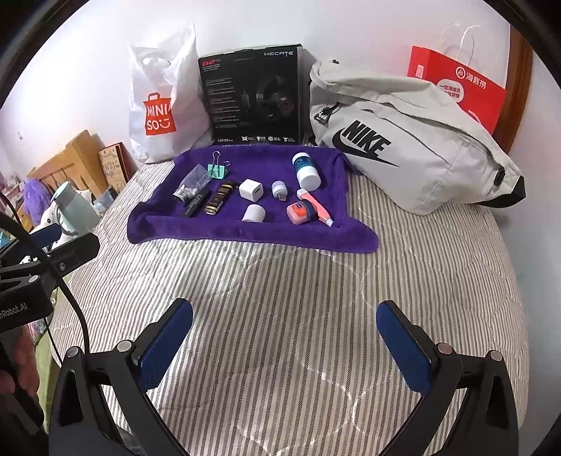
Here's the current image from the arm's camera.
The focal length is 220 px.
What depth does the camera see point (257, 322) at? [centimeters] Number only.
24.0

At what distance from the camera does the purple towel @ (245, 231) appear? [centimeters] Number only.
28.8

How much distance lies between the purple towel @ (245, 231) and point (257, 322), point to point? [centimeters] Number only.
12.0

Camera distance of point (412, 90)? [centimeters] Number only.
25.1

Which object has the greater depth, point (341, 356) or point (187, 180)?
point (187, 180)

Point (255, 94) — depth? [centimeters] Number only.
37.4

Please report the distance between the lens and point (405, 187). [centimeters] Number only.
30.2

In this image, is point (378, 263) over 40 cm away from the camera?
No

